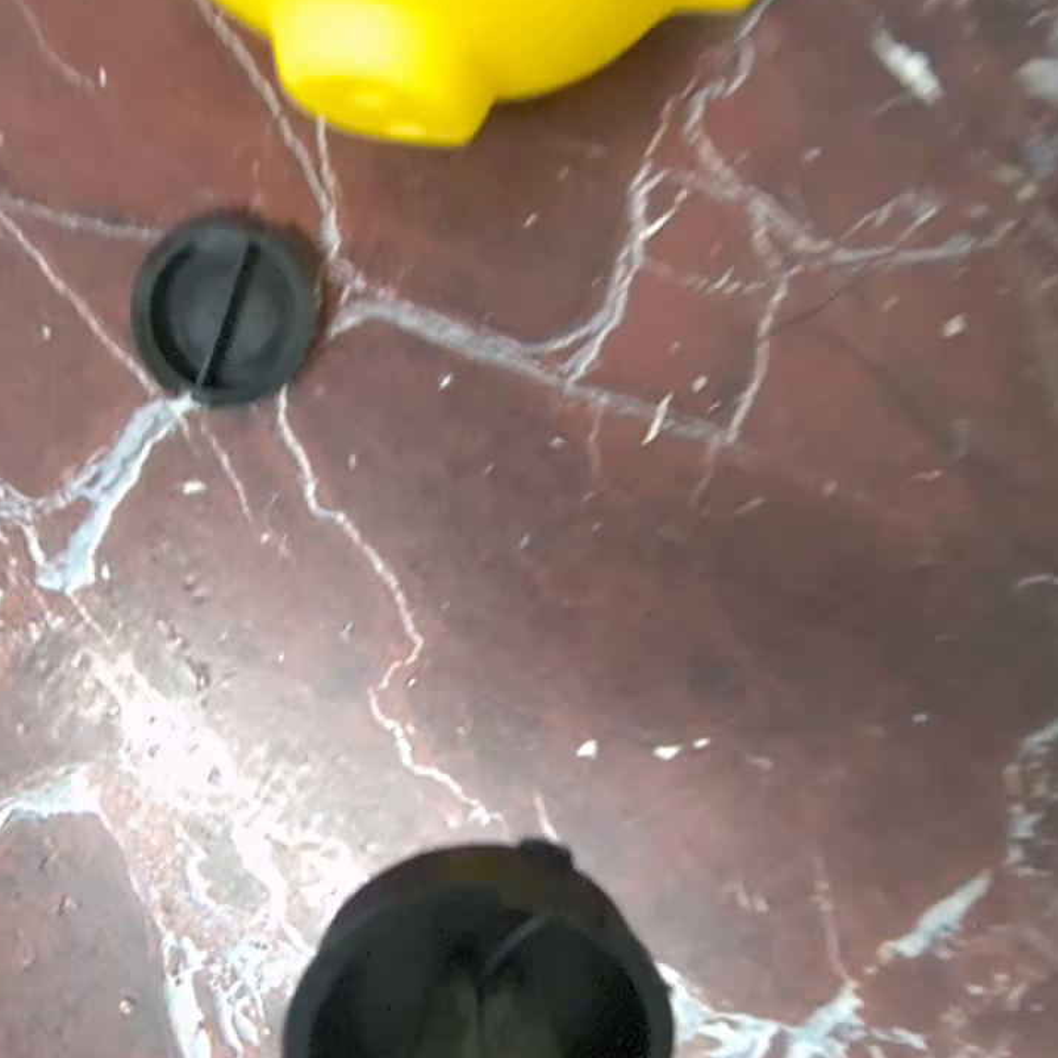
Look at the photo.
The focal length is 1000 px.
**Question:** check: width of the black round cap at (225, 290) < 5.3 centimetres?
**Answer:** Yes

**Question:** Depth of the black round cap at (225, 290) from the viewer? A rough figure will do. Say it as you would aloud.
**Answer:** Nineteen centimetres

